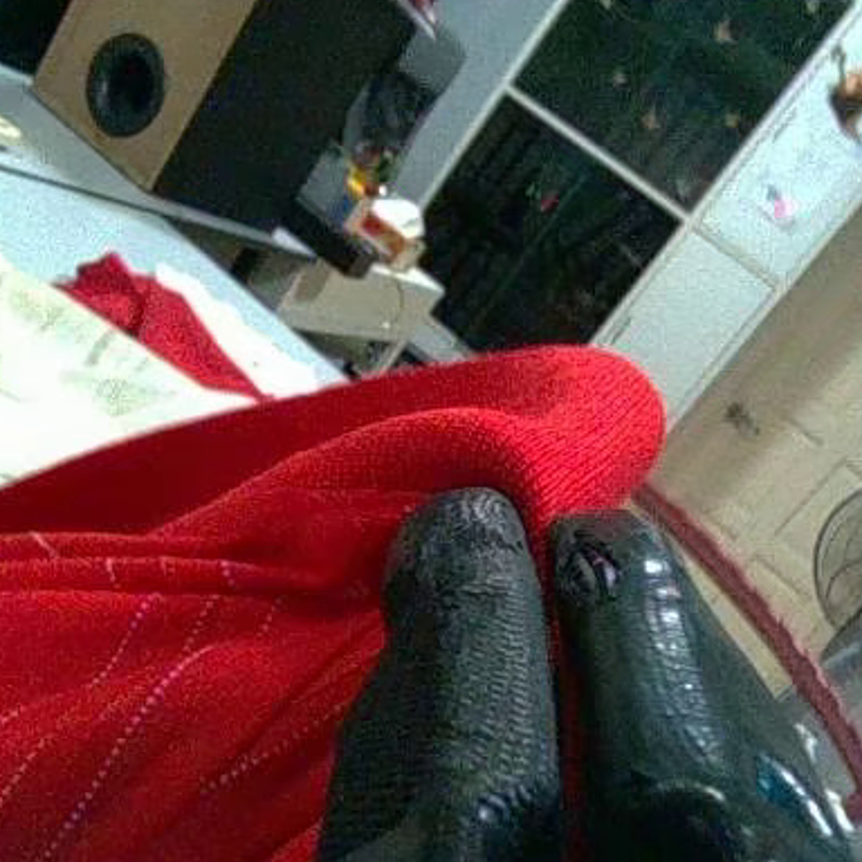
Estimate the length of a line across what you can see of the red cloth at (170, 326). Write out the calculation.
Real size ≈ 14.4 cm
Endpoints: (81, 266), (249, 379)
Apparent size = √((249 − 81)² + (379 − 266)²) = 202 px
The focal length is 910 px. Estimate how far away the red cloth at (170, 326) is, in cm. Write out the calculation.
Distance = focal length × real size / apparent size = 910 × 14.4 / 202 = 64.9 cm
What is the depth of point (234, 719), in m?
0.102
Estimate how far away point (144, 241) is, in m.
0.822
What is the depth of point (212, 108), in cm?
92.6
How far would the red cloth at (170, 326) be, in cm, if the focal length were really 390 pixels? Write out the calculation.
Distance = focal length × real size / apparent size = 390 × 14.4 / 202 = 27.8 cm
